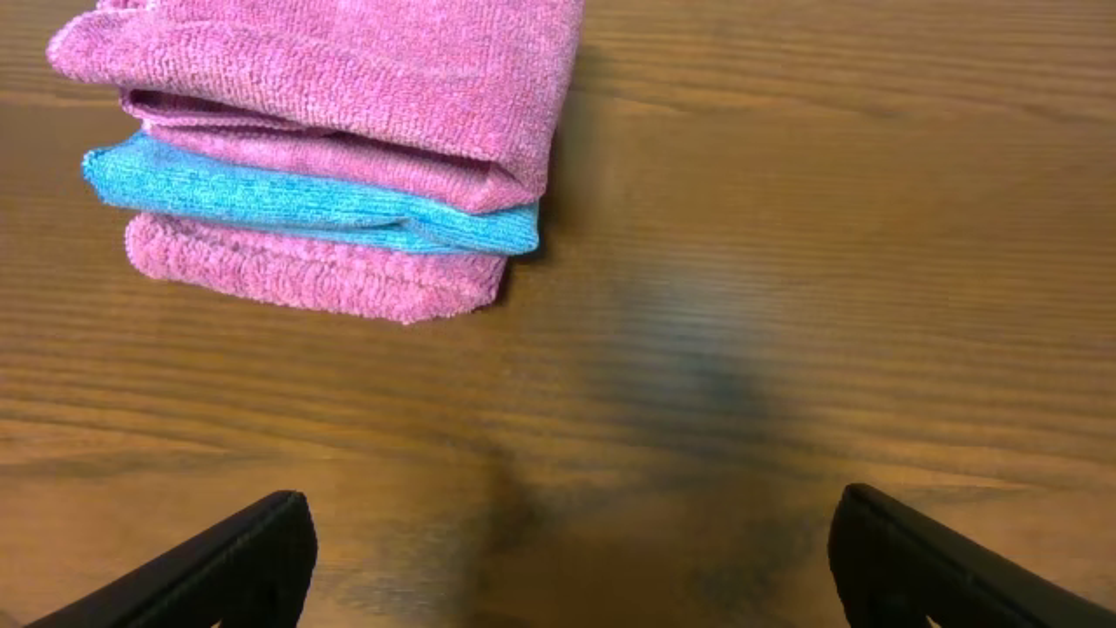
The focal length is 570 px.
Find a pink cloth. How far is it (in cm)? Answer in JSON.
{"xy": [332, 157], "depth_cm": 18.7}
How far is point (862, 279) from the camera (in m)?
0.23
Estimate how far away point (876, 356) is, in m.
0.21
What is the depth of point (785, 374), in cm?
20.6
